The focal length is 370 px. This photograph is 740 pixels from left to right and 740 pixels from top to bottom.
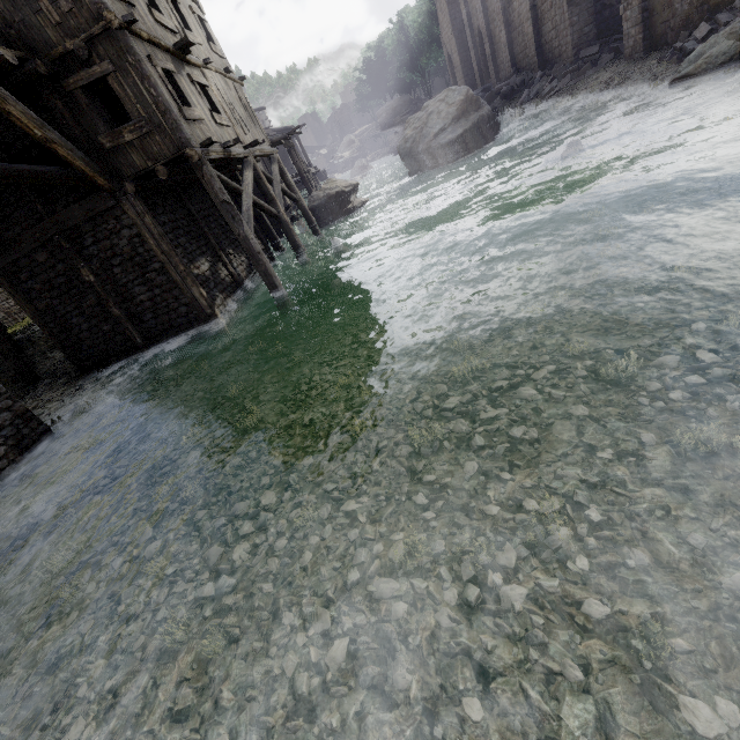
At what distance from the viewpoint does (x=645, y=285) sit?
5.43 metres

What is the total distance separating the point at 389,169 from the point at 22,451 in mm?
31955

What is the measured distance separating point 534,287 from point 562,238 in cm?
211

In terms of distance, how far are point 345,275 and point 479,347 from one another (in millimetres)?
7036

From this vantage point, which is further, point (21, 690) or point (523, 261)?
point (523, 261)

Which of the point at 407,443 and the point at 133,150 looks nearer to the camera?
the point at 407,443

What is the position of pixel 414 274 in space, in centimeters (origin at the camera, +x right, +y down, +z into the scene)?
(117, -252, 977)

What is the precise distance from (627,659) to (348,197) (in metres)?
24.8

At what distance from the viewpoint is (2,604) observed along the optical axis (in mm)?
4930

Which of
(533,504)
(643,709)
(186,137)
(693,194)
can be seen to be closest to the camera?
(643,709)

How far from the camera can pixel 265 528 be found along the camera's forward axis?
4.43 meters

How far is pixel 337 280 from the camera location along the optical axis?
464 inches

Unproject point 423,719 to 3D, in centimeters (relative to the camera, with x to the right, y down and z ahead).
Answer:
(36, 236, 250)

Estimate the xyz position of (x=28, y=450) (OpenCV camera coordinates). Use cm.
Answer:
(-776, 182, 840)

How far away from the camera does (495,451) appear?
4.07 metres

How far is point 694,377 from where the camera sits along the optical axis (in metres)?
3.82

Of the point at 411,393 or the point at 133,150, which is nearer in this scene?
the point at 411,393

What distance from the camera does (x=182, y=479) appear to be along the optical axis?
5.89m

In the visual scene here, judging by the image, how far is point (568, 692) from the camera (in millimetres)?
2348

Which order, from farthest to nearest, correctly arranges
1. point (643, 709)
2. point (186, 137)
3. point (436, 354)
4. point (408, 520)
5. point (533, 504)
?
point (186, 137)
point (436, 354)
point (408, 520)
point (533, 504)
point (643, 709)

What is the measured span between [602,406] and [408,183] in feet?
72.5

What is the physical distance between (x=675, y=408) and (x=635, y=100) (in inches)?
604

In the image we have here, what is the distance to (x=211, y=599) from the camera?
3.89 m
